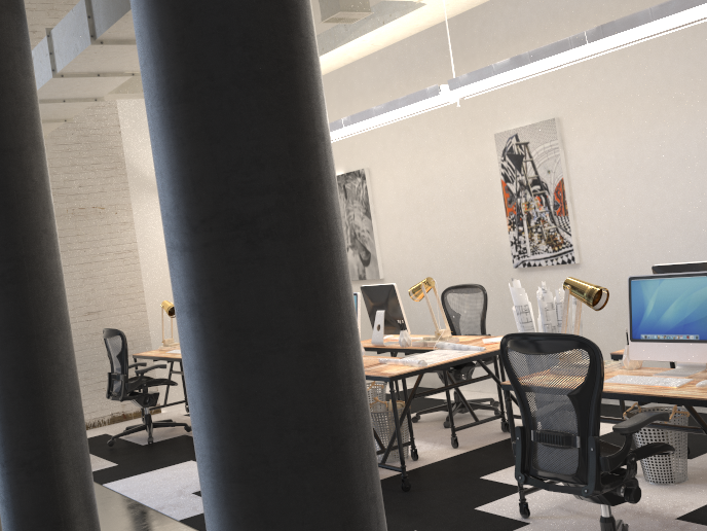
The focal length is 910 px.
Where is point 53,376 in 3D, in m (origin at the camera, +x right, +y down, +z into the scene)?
(-1.69, 0.62, 5.15)

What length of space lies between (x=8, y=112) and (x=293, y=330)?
331 centimetres

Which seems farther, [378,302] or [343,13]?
[378,302]

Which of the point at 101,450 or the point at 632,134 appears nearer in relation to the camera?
the point at 632,134

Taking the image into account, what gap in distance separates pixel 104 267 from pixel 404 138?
3.56 m

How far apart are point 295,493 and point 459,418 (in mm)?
5249

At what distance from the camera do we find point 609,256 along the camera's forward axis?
7087mm

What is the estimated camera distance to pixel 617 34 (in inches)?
188

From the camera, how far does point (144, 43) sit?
2.56 meters

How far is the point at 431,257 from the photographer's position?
897 cm

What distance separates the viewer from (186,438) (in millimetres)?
8426

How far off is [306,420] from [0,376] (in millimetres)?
3175

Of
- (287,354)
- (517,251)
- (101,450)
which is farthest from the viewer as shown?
(101,450)

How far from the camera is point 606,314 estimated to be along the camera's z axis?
283 inches

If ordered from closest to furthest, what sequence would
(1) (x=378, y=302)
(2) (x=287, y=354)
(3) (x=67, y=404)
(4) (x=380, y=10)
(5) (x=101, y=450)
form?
1. (2) (x=287, y=354)
2. (3) (x=67, y=404)
3. (4) (x=380, y=10)
4. (1) (x=378, y=302)
5. (5) (x=101, y=450)

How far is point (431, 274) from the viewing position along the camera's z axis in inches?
355

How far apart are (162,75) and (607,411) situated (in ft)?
17.9

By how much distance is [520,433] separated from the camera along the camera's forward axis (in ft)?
13.4

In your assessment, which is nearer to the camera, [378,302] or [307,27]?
[307,27]

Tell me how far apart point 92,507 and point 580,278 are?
4.13 metres

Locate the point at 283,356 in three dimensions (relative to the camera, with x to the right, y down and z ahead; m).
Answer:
(-0.19, 0.25, 2.47)

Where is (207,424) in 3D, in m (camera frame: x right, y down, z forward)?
(-0.41, 0.44, 2.55)

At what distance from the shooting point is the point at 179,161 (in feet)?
8.21
